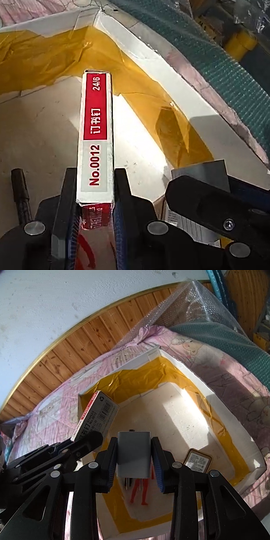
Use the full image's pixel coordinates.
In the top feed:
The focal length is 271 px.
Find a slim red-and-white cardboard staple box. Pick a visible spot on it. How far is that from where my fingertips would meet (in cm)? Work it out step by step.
Where the fingertips would meet: pixel (94, 176), depth: about 13.1 cm
Slim red-and-white cardboard staple box: pixel (96, 142), depth: about 11.2 cm
Forward = object depth - fingertip depth = 11.2 - 13.1 = -1.9 cm
Right of the fingertips: about 0.1 cm
Down from the fingertips: about -2.0 cm
Distance = sqrt(forward^2 + right^2 + down^2) = sqrt((-1.9)^2 + 0.1^2 + (-2.0)^2) = 2.8 cm
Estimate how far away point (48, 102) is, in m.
0.35
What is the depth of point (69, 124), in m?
0.34
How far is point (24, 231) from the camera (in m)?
0.08
